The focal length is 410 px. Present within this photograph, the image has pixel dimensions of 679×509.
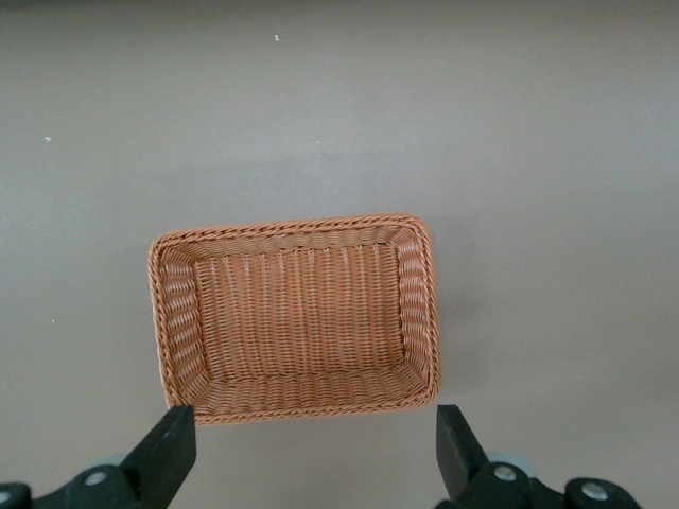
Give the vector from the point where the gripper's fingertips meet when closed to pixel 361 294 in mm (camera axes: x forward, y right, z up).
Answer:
(392, 35, 15)

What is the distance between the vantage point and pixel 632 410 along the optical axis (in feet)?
1.890

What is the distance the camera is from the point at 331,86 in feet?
1.766

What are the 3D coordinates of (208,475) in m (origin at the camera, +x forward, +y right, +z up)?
(0.572, -0.188, -0.304)

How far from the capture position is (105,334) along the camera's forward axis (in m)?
0.558

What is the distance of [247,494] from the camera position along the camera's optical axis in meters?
0.574

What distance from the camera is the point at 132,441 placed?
568 mm

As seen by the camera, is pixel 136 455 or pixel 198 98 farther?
pixel 198 98

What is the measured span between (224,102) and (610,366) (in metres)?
0.640

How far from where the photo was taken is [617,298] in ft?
1.853

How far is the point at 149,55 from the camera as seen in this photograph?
0.532 m

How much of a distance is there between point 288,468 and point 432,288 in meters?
0.325

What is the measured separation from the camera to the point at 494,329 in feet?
1.856

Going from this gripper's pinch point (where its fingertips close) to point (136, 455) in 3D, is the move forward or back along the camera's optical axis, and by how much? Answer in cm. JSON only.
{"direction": "back", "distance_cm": 4.8}

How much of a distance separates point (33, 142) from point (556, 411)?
801 mm

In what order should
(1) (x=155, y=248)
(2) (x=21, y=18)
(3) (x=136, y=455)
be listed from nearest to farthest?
(3) (x=136, y=455) → (1) (x=155, y=248) → (2) (x=21, y=18)

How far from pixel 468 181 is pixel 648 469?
485 mm

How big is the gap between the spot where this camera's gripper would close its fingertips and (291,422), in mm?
440

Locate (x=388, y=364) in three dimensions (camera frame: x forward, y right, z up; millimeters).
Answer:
(565, 63, -145)

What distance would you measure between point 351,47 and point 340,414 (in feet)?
1.547

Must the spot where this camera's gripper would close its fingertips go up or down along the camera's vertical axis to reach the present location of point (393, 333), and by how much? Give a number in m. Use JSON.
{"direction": "down", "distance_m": 0.039}

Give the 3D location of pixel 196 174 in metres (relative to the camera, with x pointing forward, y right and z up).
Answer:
(0.545, -0.194, 0.113)

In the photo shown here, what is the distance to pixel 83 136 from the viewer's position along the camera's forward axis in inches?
21.19

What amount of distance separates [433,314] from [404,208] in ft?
0.484

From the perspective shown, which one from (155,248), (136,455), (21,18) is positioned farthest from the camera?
(21,18)

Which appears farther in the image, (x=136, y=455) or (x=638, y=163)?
(x=638, y=163)
